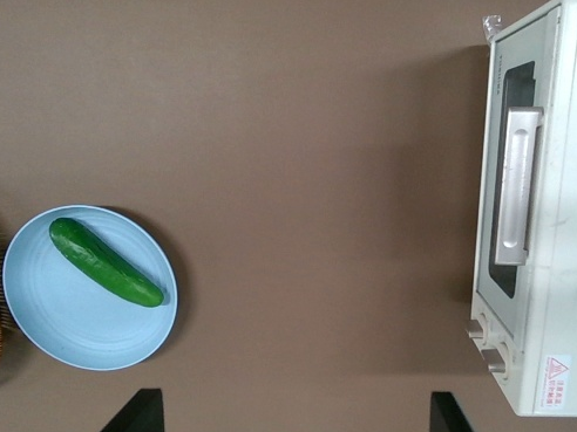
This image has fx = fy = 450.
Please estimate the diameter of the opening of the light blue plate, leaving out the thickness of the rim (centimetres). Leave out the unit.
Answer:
21
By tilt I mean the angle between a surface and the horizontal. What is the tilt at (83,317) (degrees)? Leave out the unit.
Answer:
1
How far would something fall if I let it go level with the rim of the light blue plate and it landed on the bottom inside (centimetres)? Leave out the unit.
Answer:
2
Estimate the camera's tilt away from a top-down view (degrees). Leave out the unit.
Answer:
13
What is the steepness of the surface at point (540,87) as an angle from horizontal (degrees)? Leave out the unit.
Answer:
84
